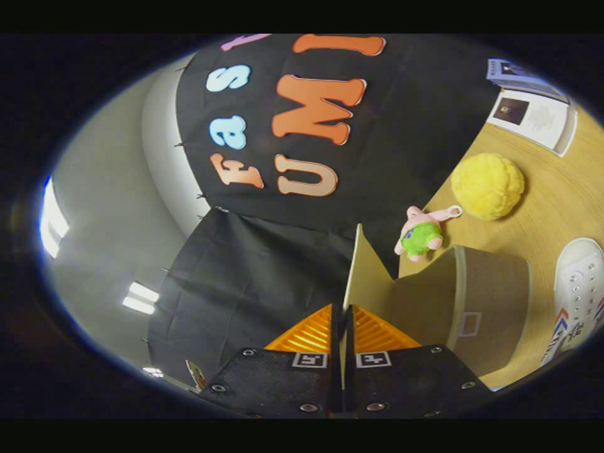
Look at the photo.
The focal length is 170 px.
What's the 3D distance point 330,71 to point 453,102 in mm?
~353 millimeters

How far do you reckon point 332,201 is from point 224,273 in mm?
~609 millimeters

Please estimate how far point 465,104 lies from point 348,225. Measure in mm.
~679 millimeters

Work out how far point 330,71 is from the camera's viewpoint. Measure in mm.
~333 millimeters

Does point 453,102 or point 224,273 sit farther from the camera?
point 224,273

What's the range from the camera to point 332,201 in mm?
~701 millimeters

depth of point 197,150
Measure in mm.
~672 millimeters

